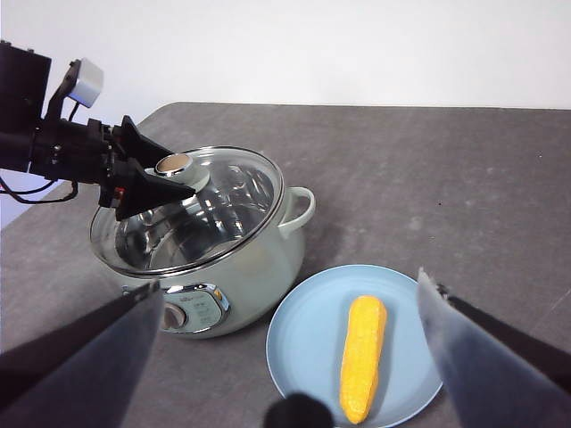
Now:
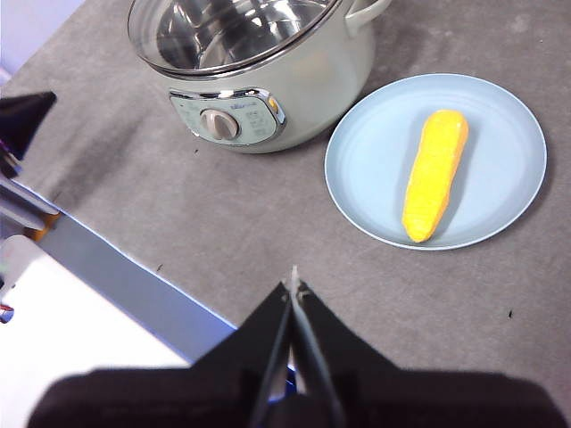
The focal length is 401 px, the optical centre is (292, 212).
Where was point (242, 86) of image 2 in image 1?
[191, 282]
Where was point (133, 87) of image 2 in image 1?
[83, 275]
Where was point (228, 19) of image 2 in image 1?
[179, 218]
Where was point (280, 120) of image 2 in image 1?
[225, 308]
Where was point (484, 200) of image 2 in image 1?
[408, 376]
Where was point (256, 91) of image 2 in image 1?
[204, 285]
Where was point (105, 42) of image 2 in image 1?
[60, 233]
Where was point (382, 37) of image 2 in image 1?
[310, 232]
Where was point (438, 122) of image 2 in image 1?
[361, 307]
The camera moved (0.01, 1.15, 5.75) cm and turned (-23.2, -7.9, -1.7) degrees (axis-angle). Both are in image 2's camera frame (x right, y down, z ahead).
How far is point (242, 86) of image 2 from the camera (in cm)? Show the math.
In image 1: (191, 282)
Lens distortion: small
Without the rotation = (191, 282) rotated by (23.2, 7.9, 1.7) degrees = (248, 115)
Shift in y = 115 - 86 = 29 px
Pixels from centre = 115 - 212 = -97 px
Depth = (focal length * move down - pixels from centre * move ahead) / shift = (401 * 1.15 - (-97) * 5.75) / 29 = (461.15 - (-557.75)) / 29 = 1018.9 / 29 = 35.1 cm
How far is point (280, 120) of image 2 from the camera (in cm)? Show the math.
In image 1: (225, 308)
Lens distortion: small
Without the rotation = (225, 308) rotated by (23.2, 7.9, 1.7) degrees = (282, 142)
Shift in y = 142 - 120 = 22 px
Pixels from centre = 142 - 212 = -70 px
Depth = (focal length * move down - pixels from centre * move ahead) / shift = (401 * 1.15 - (-70) * 5.75) / 22 = (461.15 - (-402.5)) / 22 = 863.65 / 22 = 39.3 cm
